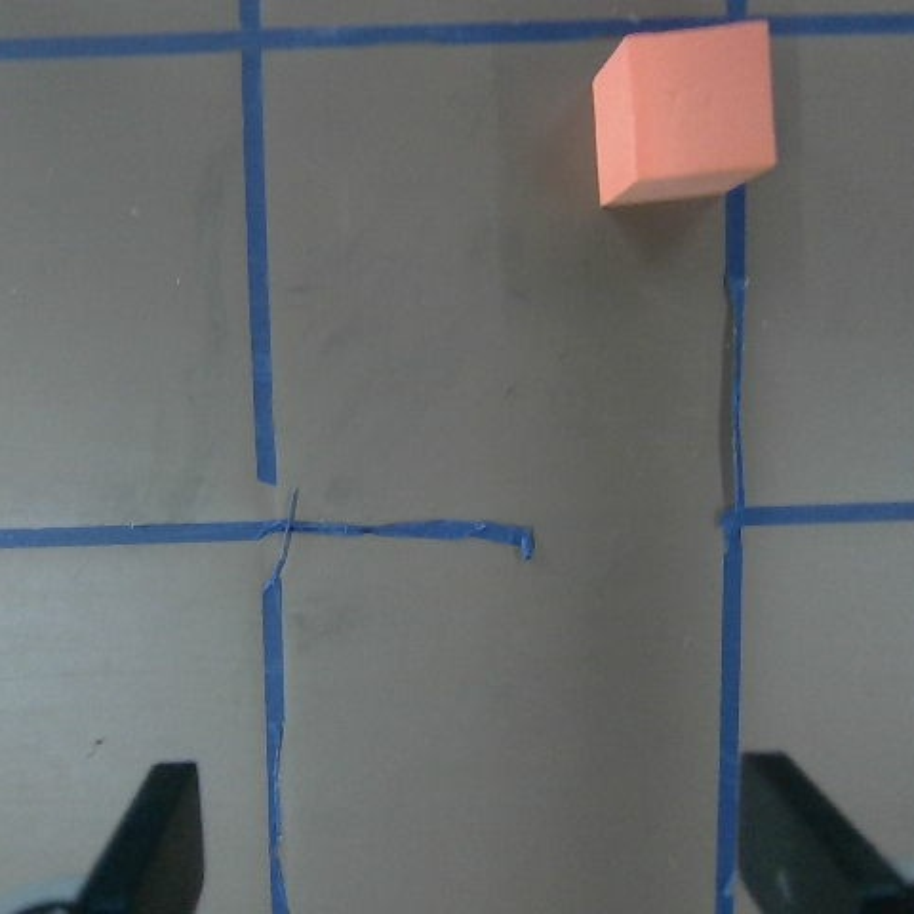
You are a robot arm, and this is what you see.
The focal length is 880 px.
Query: The distance from the gripper fingertips to the orange block is what?
Result: 31.4 cm
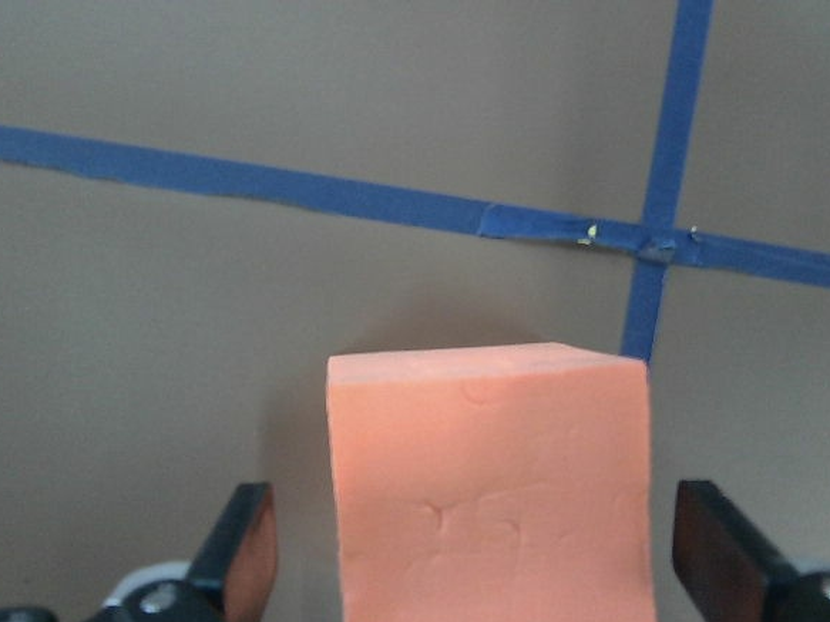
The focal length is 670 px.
Query: The distance from the gripper fingertips to the orange block is what?
Result: 4.1 cm
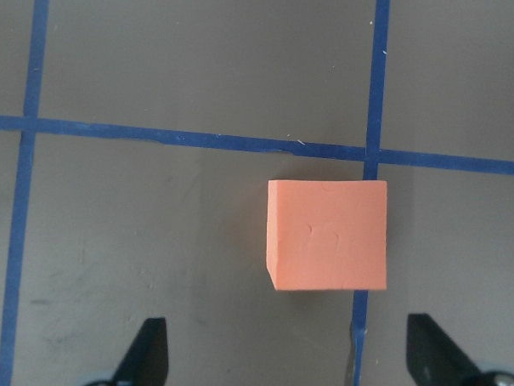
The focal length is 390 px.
Query: The distance from the gripper fingertips to the orange block is what?
Result: 6.6 cm
